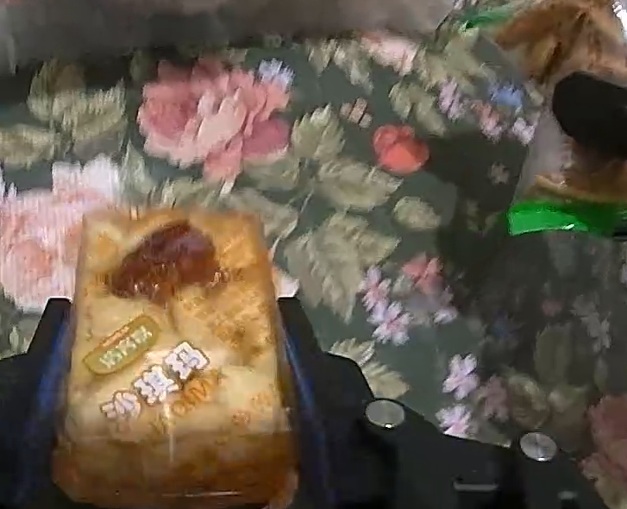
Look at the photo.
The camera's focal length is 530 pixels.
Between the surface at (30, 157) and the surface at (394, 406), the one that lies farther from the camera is the surface at (30, 157).
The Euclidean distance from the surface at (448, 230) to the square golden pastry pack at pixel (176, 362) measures 135 millimeters.
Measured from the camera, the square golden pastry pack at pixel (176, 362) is 98 millimeters away.
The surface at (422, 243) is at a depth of 195 millimeters.
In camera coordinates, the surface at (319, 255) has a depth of 175 millimeters.
